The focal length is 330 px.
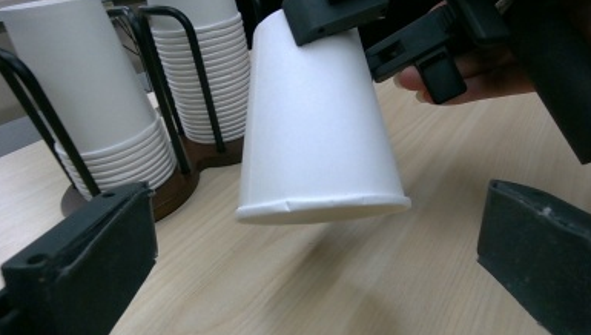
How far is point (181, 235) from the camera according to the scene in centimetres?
22.3

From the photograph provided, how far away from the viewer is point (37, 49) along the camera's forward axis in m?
0.184

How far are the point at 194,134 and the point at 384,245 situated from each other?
190mm

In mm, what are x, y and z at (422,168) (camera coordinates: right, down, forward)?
(98, 1, 258)

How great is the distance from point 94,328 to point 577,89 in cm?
19.2

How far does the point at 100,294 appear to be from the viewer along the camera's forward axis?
0.214 ft

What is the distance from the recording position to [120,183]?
0.230 m

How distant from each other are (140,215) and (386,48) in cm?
16.5

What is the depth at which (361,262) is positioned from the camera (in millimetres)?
192

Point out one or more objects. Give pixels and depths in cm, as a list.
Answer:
- tabletop (332, 288): 18.0 cm

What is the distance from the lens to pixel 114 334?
0.555ft

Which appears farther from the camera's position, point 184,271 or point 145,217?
point 184,271

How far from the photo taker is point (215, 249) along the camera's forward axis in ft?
0.692

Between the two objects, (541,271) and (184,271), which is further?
(184,271)

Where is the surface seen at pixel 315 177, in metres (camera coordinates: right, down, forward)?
(0.007, 0.004, 0.122)

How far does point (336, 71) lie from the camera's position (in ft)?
0.441

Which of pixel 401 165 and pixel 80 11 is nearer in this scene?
pixel 80 11

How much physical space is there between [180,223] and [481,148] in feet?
0.793
